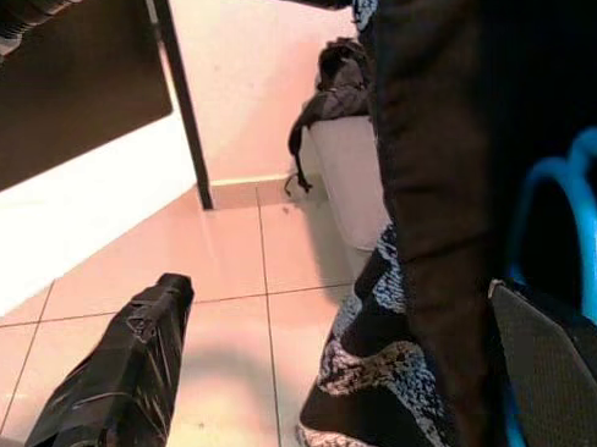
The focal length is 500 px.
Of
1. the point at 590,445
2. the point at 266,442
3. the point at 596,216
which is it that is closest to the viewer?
the point at 590,445

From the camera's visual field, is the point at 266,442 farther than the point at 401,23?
Yes

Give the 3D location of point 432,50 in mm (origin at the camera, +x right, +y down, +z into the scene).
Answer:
(34, -44, 125)

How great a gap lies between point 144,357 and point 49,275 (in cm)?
115.3

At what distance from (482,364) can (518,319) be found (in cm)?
3.7

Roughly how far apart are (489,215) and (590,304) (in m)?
0.041

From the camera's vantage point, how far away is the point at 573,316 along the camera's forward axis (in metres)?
0.084

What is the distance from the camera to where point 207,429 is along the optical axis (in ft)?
2.920

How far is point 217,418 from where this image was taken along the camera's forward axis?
0.900m

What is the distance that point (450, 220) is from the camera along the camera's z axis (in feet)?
0.439

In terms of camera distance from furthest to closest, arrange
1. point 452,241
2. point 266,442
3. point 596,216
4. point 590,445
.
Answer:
point 266,442 → point 452,241 → point 596,216 → point 590,445

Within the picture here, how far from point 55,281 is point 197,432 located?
1.591 ft

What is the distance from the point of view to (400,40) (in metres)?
0.125

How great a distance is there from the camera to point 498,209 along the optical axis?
13.3 cm

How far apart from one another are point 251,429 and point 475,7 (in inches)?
34.78

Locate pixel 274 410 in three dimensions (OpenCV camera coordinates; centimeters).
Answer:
(-4.3, 34.7, 89.8)

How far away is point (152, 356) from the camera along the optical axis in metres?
0.081

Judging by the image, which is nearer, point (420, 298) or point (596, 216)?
point (596, 216)

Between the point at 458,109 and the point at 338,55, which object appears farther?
the point at 338,55

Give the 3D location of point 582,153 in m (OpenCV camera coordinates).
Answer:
(0.060, -0.015, 0.103)

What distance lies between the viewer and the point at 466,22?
12.3cm

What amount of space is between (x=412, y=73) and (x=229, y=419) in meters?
0.882

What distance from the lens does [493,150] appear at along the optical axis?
13.0 cm
